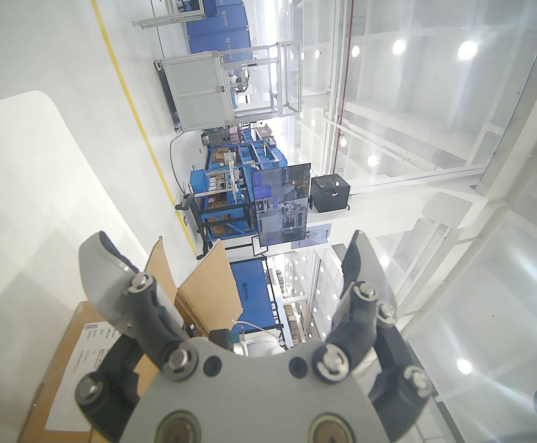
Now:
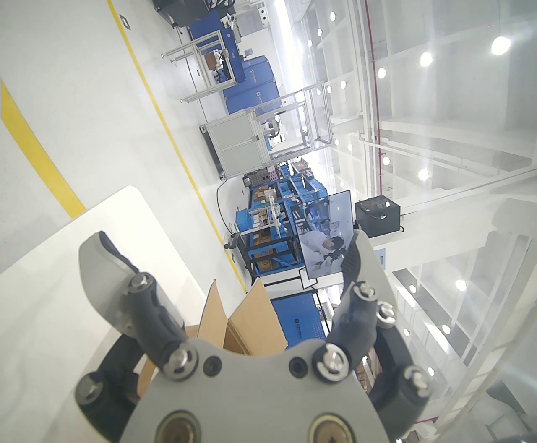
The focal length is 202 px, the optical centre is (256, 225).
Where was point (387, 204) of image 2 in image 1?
[339, 183]
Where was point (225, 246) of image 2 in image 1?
[176, 207]
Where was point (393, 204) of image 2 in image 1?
[345, 184]
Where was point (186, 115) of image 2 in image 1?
[138, 43]
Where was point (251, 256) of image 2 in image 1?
[205, 220]
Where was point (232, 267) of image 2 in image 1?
[183, 230]
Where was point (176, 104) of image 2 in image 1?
[127, 26]
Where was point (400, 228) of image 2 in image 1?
[346, 206]
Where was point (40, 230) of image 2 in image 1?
out of view
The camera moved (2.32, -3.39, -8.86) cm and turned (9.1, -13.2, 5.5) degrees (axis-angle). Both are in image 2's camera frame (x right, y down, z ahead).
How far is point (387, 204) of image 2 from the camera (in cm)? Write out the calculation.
Same point in image 1: (339, 183)
Lens distortion: small
With the camera's turn undone = (339, 183) rotated by (-9.1, 13.2, -5.5) degrees = (394, 202)
Shift in x = 394 - 387 = 7 px, too small to triangulate
Estimated depth: about 362.0 cm
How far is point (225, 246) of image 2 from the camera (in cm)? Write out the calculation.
Same point in image 1: (176, 207)
Lens distortion: small
With the camera's turn undone = (176, 207) rotated by (-9.1, 13.2, -5.5) degrees = (226, 244)
Shift in y = 244 - 246 = -2 px, too small to triangulate
Estimated depth: about 275.1 cm
